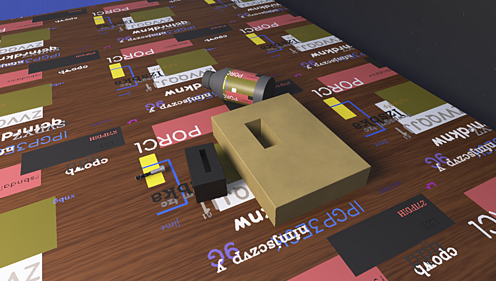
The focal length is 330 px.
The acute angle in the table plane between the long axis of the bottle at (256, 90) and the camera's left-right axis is 26 degrees.
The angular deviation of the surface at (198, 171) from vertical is 90 degrees.
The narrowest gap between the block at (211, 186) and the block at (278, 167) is 17 mm.
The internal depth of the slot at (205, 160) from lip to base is 9 mm.
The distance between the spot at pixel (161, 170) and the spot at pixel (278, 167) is 149 mm.
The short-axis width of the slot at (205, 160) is 7 mm.
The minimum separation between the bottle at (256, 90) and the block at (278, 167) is 5 mm.
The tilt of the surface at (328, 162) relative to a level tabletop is 0 degrees.
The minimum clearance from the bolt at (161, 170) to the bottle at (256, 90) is 154 mm.
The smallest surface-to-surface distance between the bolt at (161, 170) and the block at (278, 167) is 81 mm.
